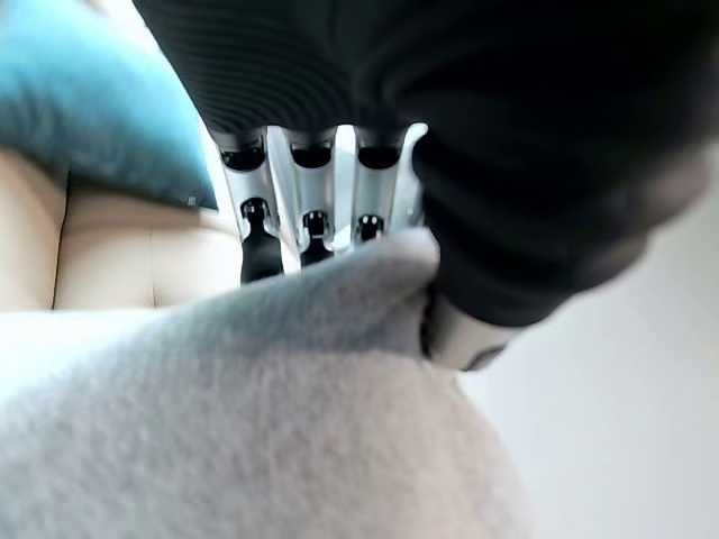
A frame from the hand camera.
- 200 mm — is the spot at pixel (73, 97) closer than that to the camera?
= no
- Please compare the spot at pixel (180, 154) and the spot at pixel (314, 107) and say which is nearer to the camera.
= spot at pixel (314, 107)
- depth of the spot at pixel (24, 456)
Measure in mm. No need to be exact. Leave out the unit.
= 68
- Tell me how far into the scene the spot at pixel (443, 336) sits, measured from the camera. Measure in mm. No need to be exact. Leave out the unit.
= 91
- How far away does the spot at pixel (442, 307) sit from the point where this was shot? Measure in mm. No need to be exact. Leave out the unit.
= 87
